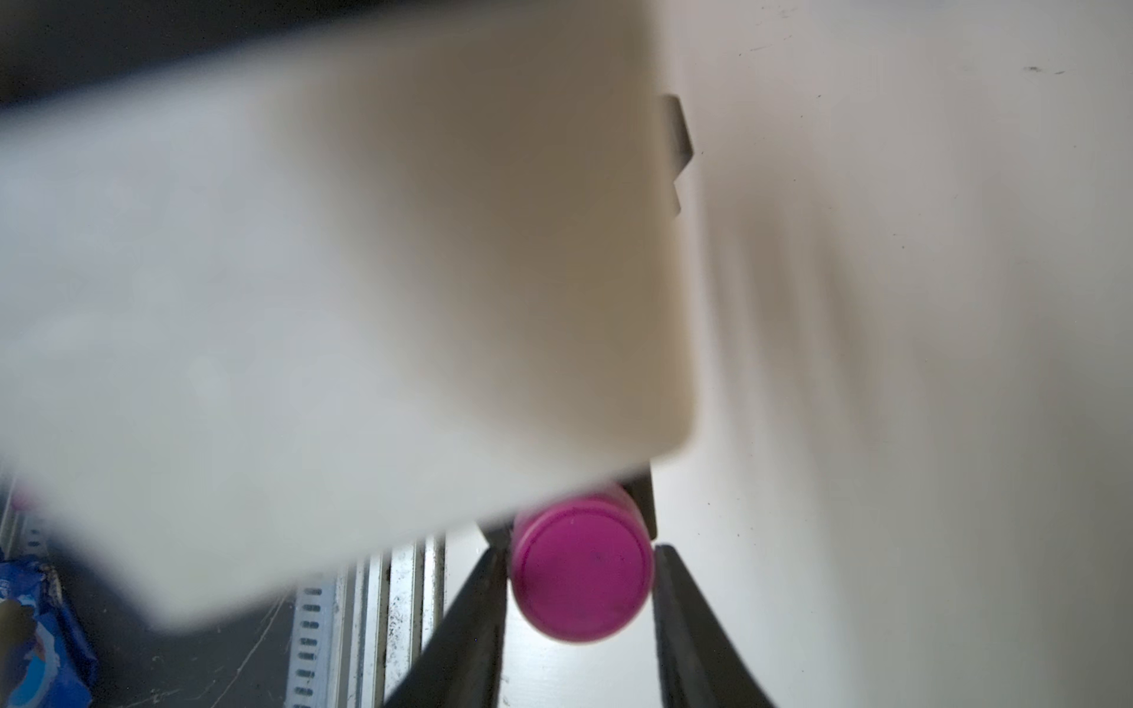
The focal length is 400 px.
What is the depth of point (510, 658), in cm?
26.9
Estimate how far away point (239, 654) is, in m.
0.324
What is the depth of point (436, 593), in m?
0.292
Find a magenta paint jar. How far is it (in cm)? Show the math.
Location: (580, 544)
Endpoints: (513, 591), (651, 548)
Size in the image = sqrt((651 - 513)^2 + (591 - 548)^2) = 145 px
Actual size ≈ 3.3 cm
Distance from the camera = focal length * actual size / size in the image = 400 * 3.3 / 145 = 9.1 cm
